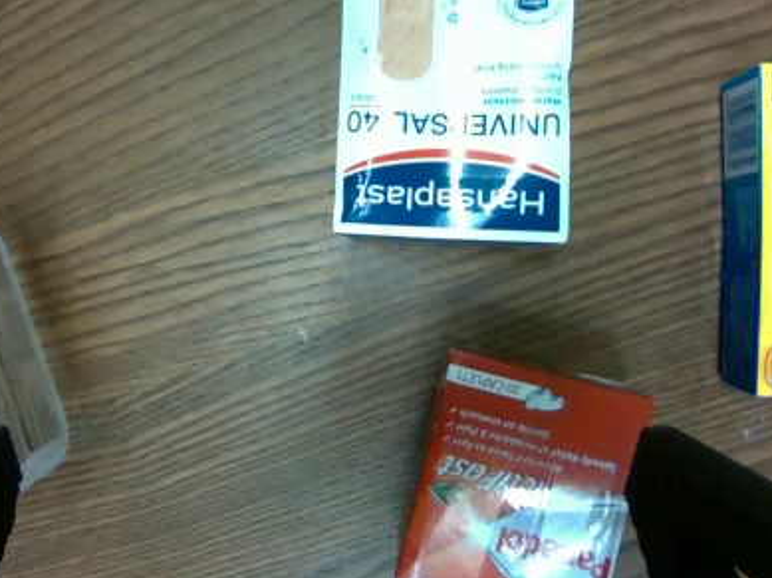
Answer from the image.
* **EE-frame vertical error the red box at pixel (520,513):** Down: 10.9 cm
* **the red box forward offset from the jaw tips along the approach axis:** 8.7 cm
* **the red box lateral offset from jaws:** Right: 7.0 cm
